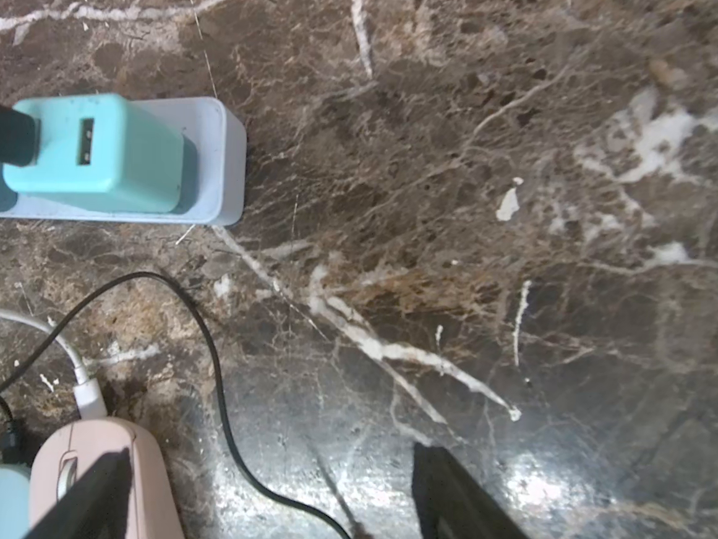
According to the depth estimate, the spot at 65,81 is 18 centimetres from the camera.
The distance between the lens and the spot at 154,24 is 17 centimetres.
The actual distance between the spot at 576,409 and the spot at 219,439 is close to 13 centimetres.
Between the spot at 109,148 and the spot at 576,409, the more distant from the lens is the spot at 576,409.
